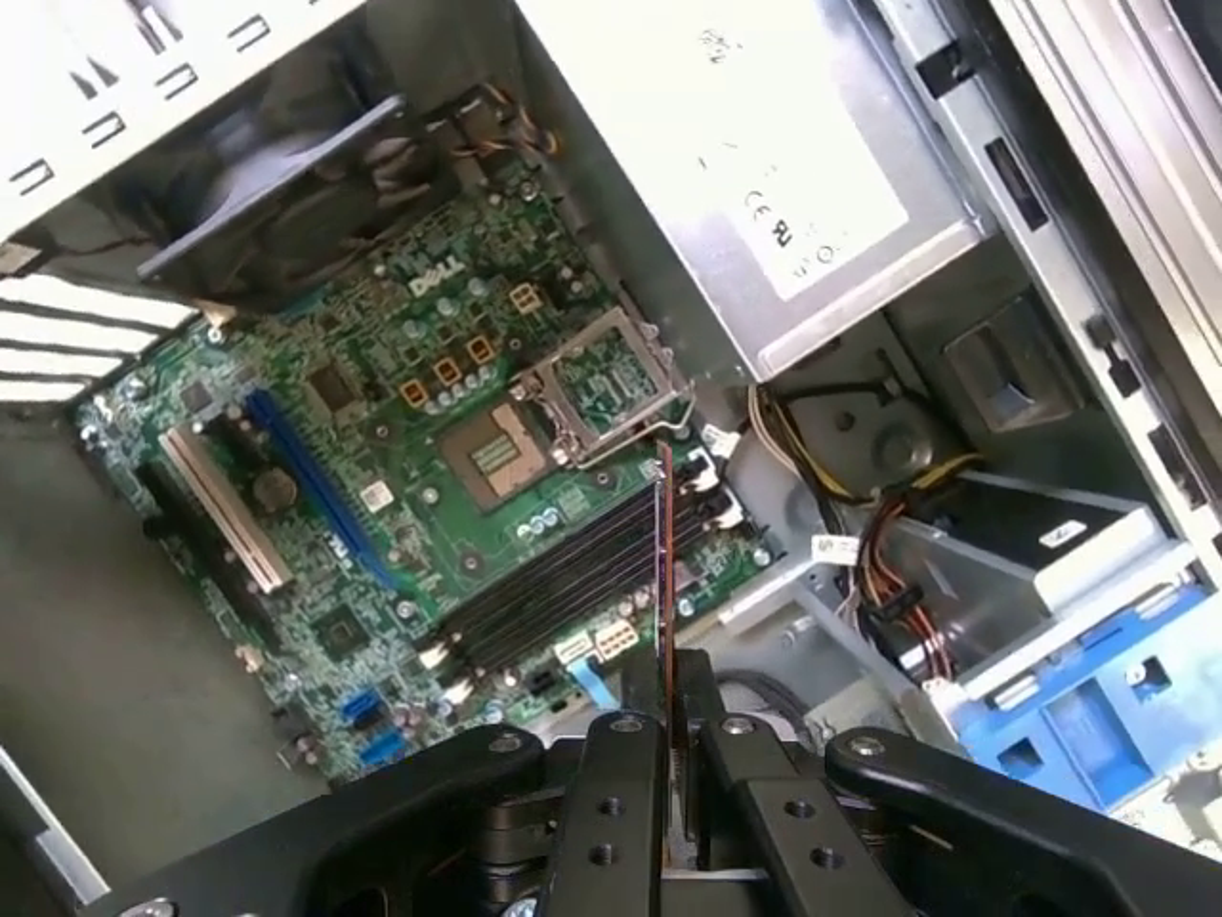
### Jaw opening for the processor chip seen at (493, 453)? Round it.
4 centimeters.

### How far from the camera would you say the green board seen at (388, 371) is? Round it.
35 centimeters.

